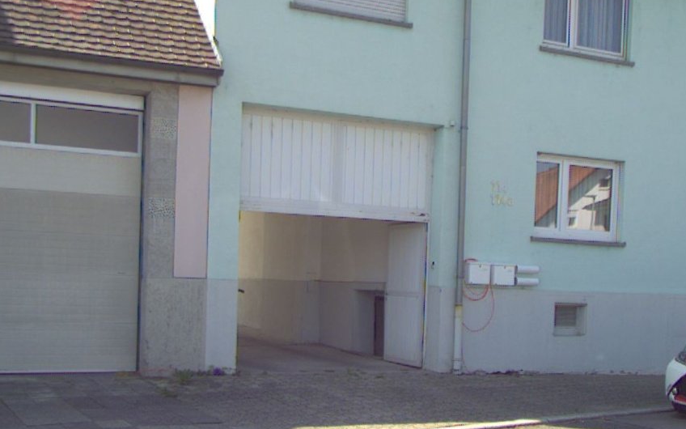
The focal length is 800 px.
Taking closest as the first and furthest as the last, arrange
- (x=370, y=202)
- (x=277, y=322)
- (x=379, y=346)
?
(x=370, y=202)
(x=379, y=346)
(x=277, y=322)

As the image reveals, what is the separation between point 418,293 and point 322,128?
284cm

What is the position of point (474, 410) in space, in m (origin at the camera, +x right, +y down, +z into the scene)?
(1.48, 2.12, 8.83)

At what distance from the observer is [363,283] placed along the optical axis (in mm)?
14489

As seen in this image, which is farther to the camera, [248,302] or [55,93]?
[248,302]

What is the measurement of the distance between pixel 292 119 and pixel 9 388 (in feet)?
17.2

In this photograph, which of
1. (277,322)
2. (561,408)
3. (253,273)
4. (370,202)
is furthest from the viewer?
(253,273)

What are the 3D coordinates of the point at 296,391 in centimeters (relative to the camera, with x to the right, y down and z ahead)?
(-55, 197, 909)

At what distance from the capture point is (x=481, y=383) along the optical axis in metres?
10.7

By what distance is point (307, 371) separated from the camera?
10.5 meters

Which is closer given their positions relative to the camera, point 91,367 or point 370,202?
point 91,367

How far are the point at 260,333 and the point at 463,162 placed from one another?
5.18m

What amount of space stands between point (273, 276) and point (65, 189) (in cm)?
628

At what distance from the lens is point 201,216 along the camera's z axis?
10.6 meters

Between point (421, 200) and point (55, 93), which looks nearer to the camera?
point (55, 93)

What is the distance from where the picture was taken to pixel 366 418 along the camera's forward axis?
8.18 meters

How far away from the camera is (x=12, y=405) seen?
7.56 m

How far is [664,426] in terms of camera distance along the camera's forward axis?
8673 millimetres

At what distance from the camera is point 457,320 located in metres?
12.1

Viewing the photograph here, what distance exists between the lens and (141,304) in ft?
33.3

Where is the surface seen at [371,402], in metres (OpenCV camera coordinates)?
(0.32, 2.06, 8.93)

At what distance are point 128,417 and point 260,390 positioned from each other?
2107mm

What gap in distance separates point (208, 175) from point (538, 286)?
5577 millimetres
